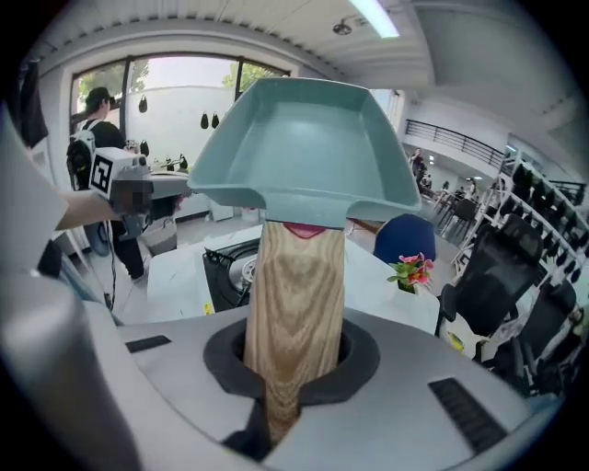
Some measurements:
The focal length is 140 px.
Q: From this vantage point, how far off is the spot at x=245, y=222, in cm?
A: 216.0 cm.
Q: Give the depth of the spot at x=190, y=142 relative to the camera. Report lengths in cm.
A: 173.8 cm.
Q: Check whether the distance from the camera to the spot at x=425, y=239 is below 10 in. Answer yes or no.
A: No.
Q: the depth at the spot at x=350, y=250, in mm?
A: 500 mm.
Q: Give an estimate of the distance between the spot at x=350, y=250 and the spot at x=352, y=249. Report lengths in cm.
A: 1.1 cm.
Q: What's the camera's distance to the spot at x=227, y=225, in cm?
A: 205.6 cm.
